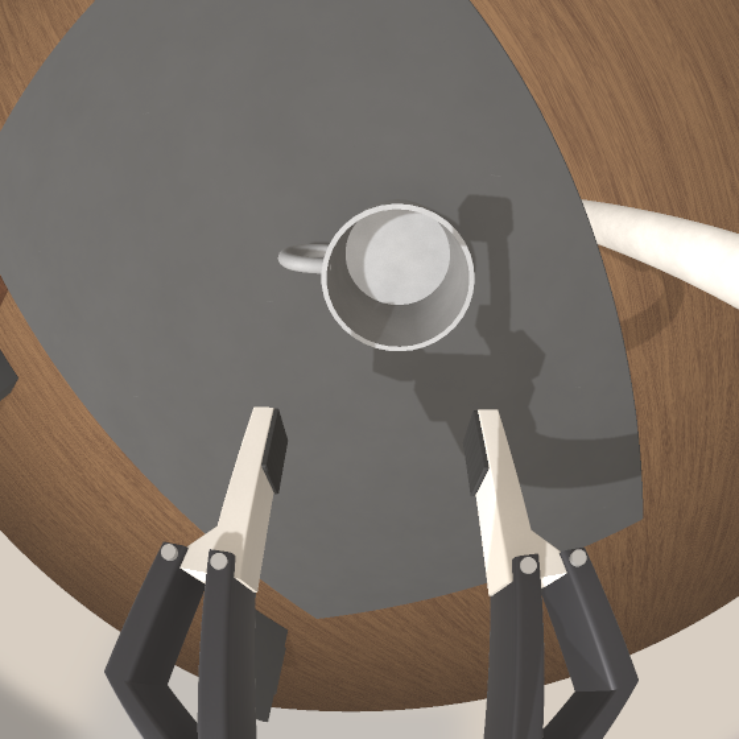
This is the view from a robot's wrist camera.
camera proximity the mug at [392, 275] vs pixel [370, 437]: The mug at [392, 275].
deeper object, pixel [586, 230] vs pixel [668, 70]: Pixel [668, 70].
camera-to-pixel [337, 114] distance: 235 mm.
measured distance pixel [531, 56] to the mug at [392, 275]: 824 mm.
estimated depth of pixel [234, 392]: 357 mm.
which nearer pixel [531, 56] or pixel [562, 294]: Pixel [562, 294].
direct distance pixel [337, 114]–pixel [586, 230]: 220 mm.
